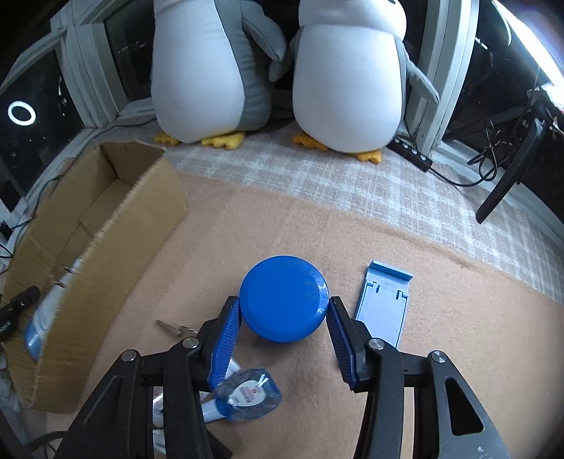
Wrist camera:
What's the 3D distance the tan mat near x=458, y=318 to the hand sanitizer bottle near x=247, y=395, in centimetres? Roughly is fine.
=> 17 centimetres.
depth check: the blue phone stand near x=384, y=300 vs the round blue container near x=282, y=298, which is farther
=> The blue phone stand.
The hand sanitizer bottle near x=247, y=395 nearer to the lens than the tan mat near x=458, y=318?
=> Yes.
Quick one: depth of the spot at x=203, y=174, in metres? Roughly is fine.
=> 0.22 metres.
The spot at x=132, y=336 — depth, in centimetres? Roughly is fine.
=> 13 centimetres.
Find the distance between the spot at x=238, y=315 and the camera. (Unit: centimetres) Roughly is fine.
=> 12 centimetres.
